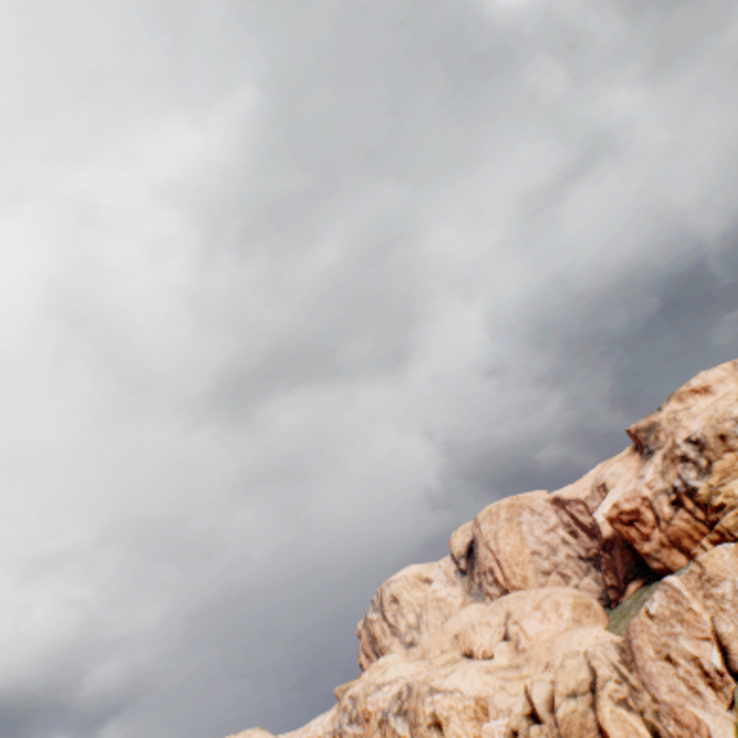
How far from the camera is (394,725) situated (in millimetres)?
77333

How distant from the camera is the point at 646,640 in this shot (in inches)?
1308

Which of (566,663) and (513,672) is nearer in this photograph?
(566,663)

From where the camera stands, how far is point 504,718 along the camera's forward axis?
224ft

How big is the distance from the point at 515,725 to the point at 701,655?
12484mm

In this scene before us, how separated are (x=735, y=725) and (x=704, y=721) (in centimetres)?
134

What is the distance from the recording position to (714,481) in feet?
122

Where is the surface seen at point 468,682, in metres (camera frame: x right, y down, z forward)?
(12.49, 39.09, 75.92)

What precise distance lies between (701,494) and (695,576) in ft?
18.0

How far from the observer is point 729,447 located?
77.7 metres

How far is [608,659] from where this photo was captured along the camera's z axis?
34271 mm

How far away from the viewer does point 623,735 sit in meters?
30.0

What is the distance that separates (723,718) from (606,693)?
535 cm

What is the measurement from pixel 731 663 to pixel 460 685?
51.5m

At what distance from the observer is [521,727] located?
36.5 meters

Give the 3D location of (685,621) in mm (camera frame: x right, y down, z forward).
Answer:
(16600, 13221, 31460)

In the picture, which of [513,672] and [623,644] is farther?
[513,672]

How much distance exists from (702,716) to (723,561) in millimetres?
8280

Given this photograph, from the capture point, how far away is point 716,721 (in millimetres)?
28884

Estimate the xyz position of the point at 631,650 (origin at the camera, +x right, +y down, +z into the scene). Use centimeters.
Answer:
(1469, 1573, 3376)
